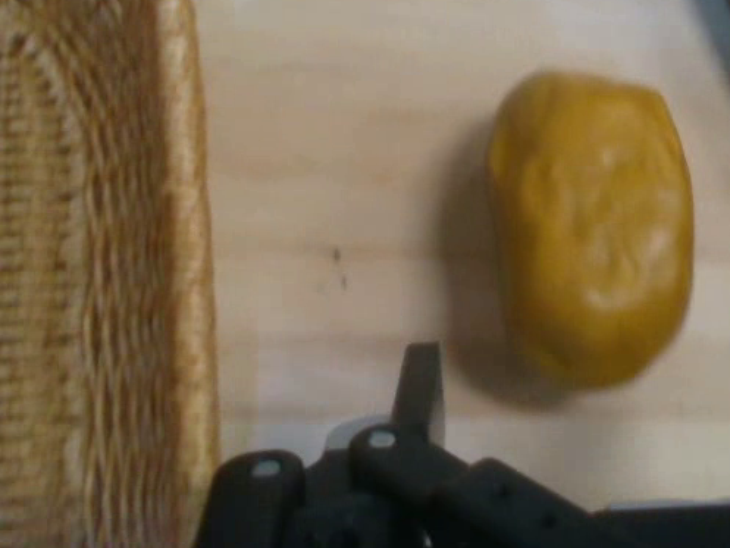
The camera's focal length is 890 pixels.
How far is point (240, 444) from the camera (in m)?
0.253
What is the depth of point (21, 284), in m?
0.255
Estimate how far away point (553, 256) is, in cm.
23.1
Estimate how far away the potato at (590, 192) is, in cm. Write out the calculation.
Real size ≈ 8.7 cm
Edge pixels: (574, 73), (617, 385)
Apparent size = sqrt((617 - 574)^2 + (385 - 73)^2) = 315 px
Depth = focal length * real size / apparent size = 890 * 8.7 / 315 = 24.6 cm
